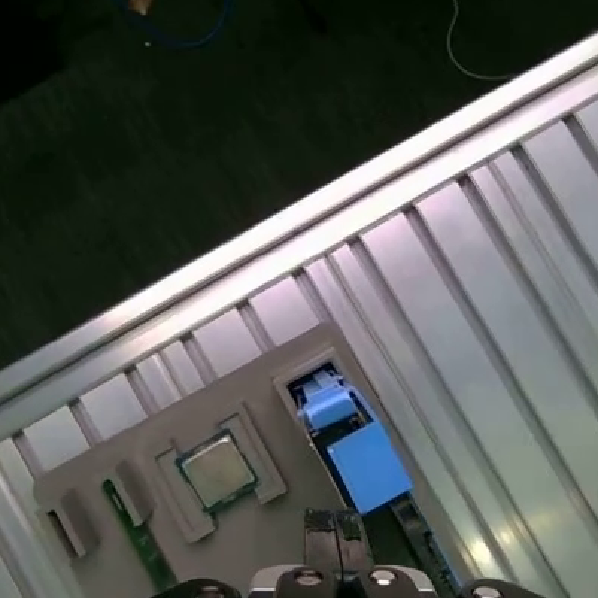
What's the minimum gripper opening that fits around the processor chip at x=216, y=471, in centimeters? 3.4
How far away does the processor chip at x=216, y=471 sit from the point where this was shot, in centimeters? 33.8
